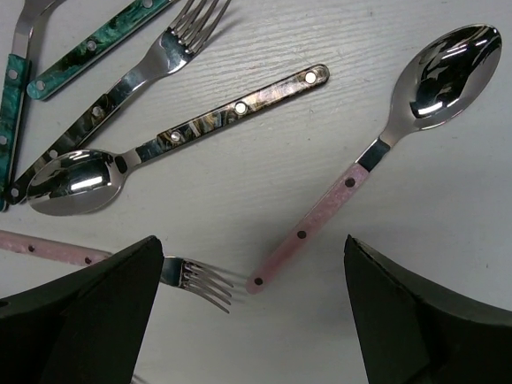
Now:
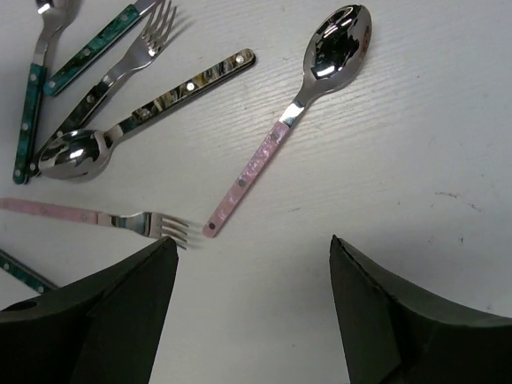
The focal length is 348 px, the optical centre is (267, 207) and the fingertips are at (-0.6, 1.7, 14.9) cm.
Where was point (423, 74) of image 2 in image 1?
out of view
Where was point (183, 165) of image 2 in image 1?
[222, 205]
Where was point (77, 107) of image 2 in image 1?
[78, 121]
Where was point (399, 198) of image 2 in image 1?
[488, 260]
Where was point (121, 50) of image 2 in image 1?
[141, 47]
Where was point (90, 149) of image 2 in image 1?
[97, 176]
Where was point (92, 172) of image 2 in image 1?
[97, 204]
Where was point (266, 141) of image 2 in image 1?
[337, 186]
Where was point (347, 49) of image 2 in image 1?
[464, 83]
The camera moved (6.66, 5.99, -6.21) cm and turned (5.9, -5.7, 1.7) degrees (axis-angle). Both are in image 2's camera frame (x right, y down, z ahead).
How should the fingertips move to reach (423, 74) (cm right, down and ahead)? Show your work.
Same point in image 1: out of view, so can't triangulate
Depth by eye ~ 25.4 cm
Right of the camera = (x - centre x) * depth / focal length = (423 - 267) * 25.4 / 348 = 11.4 cm
Down from the camera = (y - centre y) * depth / focal length = (74 - 207) * 25.4 / 348 = -9.7 cm
From the fingertips = (right, down, depth) - fingertips = (11.4, -9.7, 25.4) - (-0.6, 1.7, 14.9) = (12.0, -11.4, 10.5) cm
Between the fingers? no
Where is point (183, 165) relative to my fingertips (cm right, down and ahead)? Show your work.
Same point in image 1: (222, 205)
Lens distortion: small
Without the rotation = (222, 205) rotated by (-5.9, 5.7, -1.7) degrees = (257, 242)
Parallax in y = 242 - 165 = 77 px
Pixels from centre = 242 - 207 = 35 px
Depth = (focal length * move down - pixels from centre * move ahead) / parallax = (348 * 5.99 - 35 * (-6.21)) / 77 = (2084.52 - (-217.35)) / 77 = 2301.87 / 77 = 29.9 cm
Right of the camera = (x - centre x) * depth / focal length = (183 - 267) * 29.9 / 348 = -7.2 cm
Down from the camera = (y - centre y) * depth / focal length = (165 - 207) * 29.9 / 348 = -3.6 cm
From the fingertips = (right, down, depth) - fingertips = (-7.2, -3.6, 29.9) - (-0.6, 1.7, 14.9) = (-6.6, -5.3, 15.0) cm
Between the fingers? no
